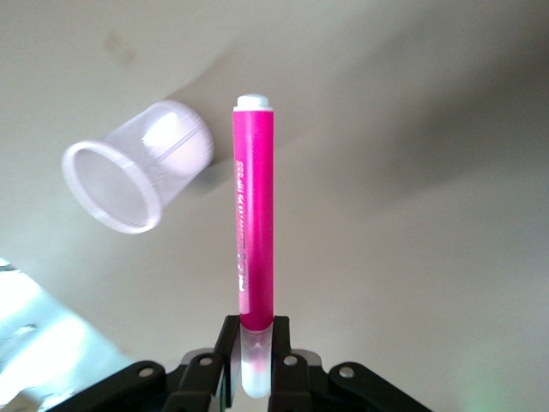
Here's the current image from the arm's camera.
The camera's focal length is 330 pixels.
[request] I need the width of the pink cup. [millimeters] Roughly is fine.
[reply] 74 mm.
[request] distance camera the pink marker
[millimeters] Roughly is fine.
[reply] 125 mm.
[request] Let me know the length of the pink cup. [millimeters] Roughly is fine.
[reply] 131 mm.
